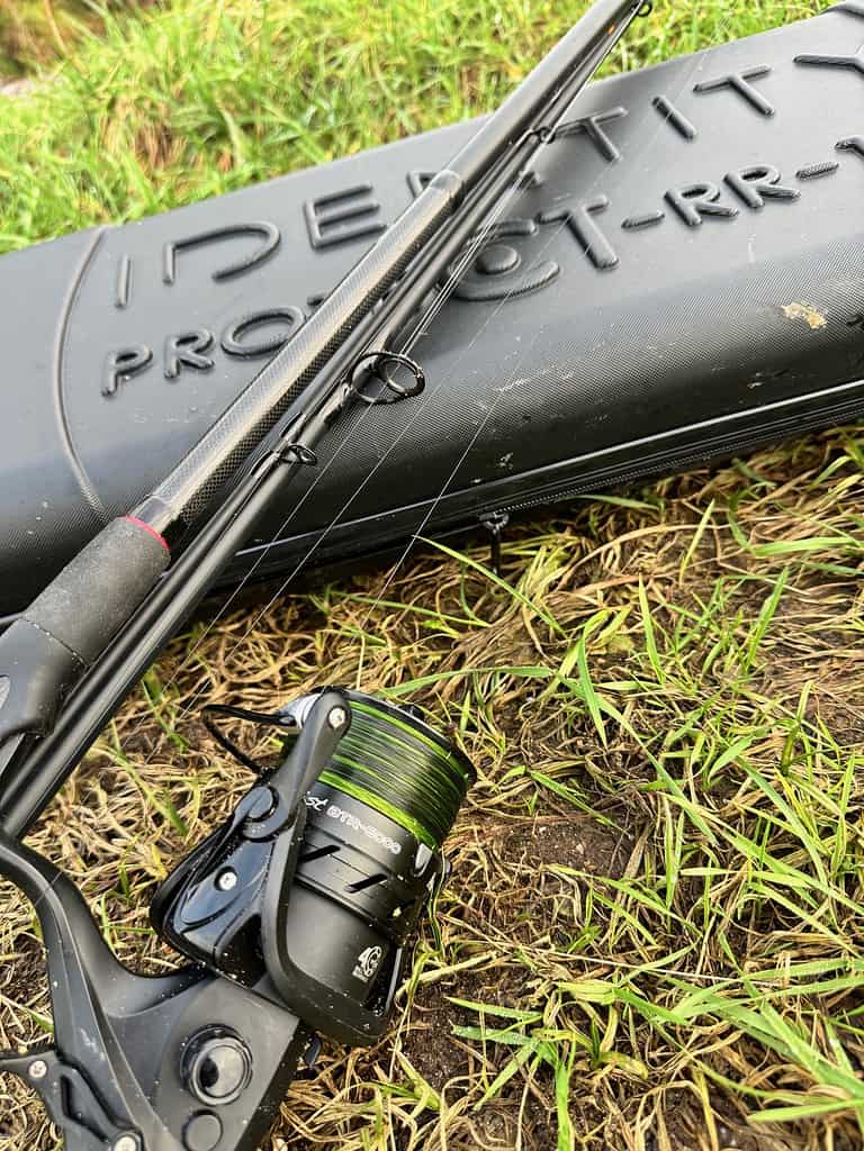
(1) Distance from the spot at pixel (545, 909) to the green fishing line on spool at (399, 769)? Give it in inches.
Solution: 3.4 in
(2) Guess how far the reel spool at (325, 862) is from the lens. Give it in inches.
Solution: 18.8 in
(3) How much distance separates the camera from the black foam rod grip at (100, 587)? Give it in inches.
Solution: 18.3 in
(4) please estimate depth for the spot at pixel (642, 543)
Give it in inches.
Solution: 25.2 in
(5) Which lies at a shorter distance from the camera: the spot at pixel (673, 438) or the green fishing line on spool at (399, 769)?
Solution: The green fishing line on spool at (399, 769)
